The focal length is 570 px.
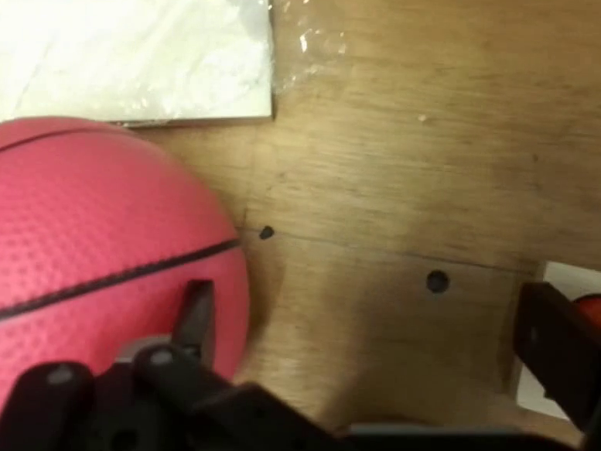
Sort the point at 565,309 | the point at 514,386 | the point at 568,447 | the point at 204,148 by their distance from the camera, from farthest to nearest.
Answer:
the point at 204,148
the point at 514,386
the point at 565,309
the point at 568,447

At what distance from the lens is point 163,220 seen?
0.523 ft

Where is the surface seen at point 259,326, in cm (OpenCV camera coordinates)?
(-1.7, 4.2, 23.2)

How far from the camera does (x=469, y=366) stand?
22.2 cm

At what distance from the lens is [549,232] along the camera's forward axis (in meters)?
0.220

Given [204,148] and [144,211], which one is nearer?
[144,211]

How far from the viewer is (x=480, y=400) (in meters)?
0.221

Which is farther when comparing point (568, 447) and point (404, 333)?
point (404, 333)

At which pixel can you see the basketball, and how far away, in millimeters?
[42, 235], 140 millimeters

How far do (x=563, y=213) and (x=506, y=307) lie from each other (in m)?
0.041

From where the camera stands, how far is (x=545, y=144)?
0.723ft

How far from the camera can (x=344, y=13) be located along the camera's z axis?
23.0cm

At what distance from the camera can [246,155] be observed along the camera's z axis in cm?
23.4

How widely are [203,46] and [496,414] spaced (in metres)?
0.180

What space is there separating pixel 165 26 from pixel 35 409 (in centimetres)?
16.5

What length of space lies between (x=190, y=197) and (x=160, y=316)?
0.039m

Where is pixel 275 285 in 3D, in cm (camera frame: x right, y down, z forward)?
(-1.0, 2.5, 23.1)

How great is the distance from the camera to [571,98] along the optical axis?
0.720ft
